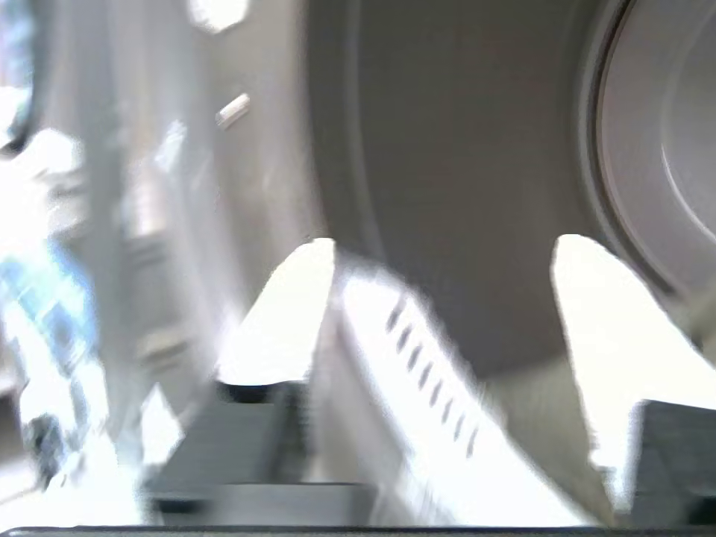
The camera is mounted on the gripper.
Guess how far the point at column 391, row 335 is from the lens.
225mm.
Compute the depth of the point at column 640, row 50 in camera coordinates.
557mm.
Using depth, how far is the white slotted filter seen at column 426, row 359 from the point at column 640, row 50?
551mm.
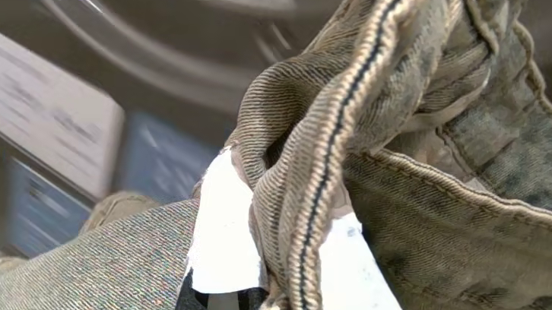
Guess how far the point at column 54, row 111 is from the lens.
407mm.
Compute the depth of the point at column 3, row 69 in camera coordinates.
422mm.
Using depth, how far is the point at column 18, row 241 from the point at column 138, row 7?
299mm.
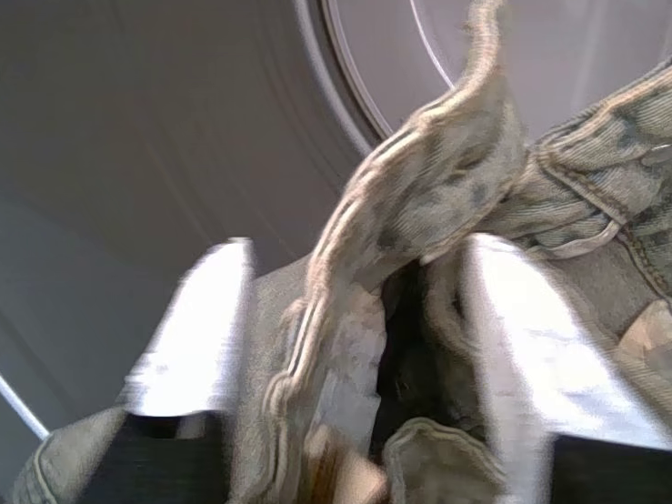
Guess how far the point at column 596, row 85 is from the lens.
506mm.
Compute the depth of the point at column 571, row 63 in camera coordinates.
508mm.
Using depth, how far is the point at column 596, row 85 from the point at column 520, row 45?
71mm.
